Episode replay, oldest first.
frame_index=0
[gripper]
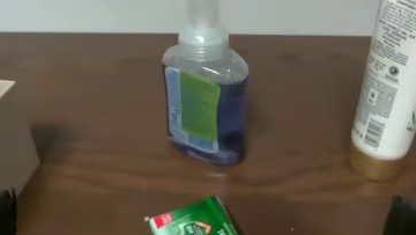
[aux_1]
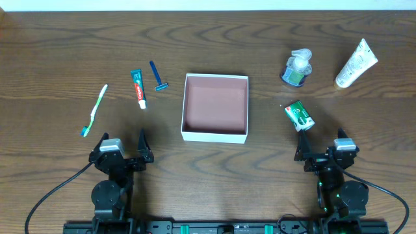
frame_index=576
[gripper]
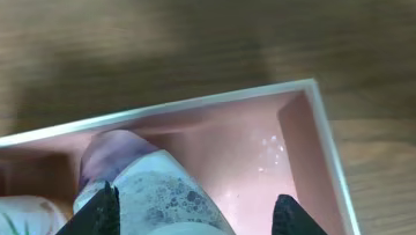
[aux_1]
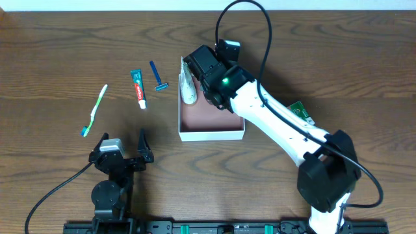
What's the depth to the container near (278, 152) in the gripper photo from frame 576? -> approximately 24.8 cm
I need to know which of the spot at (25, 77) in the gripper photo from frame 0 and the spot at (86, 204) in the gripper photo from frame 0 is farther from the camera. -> the spot at (25, 77) in the gripper photo from frame 0
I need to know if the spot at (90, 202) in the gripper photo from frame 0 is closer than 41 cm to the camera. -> yep
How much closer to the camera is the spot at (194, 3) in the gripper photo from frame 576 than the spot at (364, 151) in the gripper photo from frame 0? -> 6.7 cm
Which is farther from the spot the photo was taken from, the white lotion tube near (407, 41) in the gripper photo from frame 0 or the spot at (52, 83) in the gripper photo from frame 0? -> the spot at (52, 83) in the gripper photo from frame 0
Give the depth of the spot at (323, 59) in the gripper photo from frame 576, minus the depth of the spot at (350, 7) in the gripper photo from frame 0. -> -31.3 cm
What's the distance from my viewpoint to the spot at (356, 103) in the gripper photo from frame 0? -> approximately 44.4 cm
